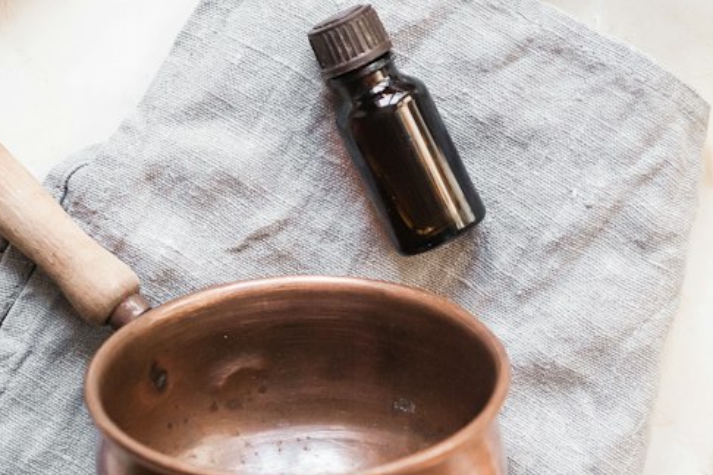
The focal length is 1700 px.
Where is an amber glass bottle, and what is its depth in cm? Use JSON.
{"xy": [395, 135], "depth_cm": 44.6}
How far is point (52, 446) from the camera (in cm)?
46.6
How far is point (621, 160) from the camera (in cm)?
46.6
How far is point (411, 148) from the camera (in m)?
0.447
